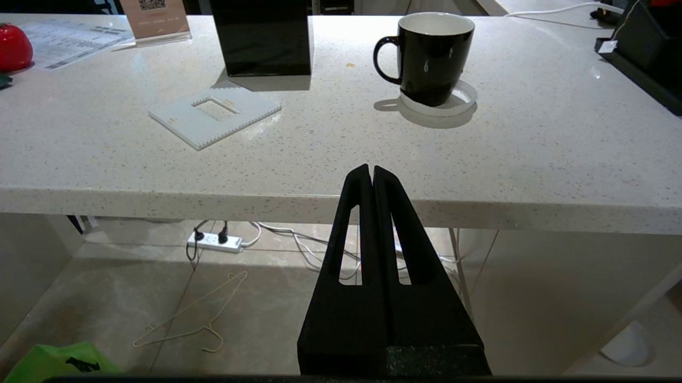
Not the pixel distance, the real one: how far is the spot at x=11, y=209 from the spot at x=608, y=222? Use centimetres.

63 cm or so.

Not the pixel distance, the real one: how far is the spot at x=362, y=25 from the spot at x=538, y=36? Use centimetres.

35 cm or so.

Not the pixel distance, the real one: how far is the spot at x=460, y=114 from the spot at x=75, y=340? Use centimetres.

138 cm or so.

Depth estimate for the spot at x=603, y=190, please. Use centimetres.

Somewhere near 34 cm.

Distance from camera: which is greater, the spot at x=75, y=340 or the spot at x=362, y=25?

The spot at x=75, y=340.

